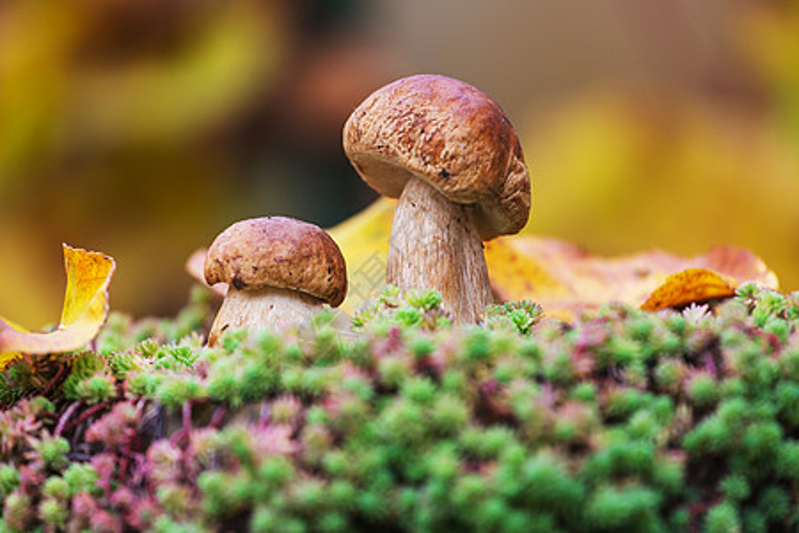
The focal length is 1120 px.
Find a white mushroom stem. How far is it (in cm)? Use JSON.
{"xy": [439, 251], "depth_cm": 29.2}
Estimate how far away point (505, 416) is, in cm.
20.6
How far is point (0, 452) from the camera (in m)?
0.225
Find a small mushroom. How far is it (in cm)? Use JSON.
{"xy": [441, 183], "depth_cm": 27.3}
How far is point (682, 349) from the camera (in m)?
0.218
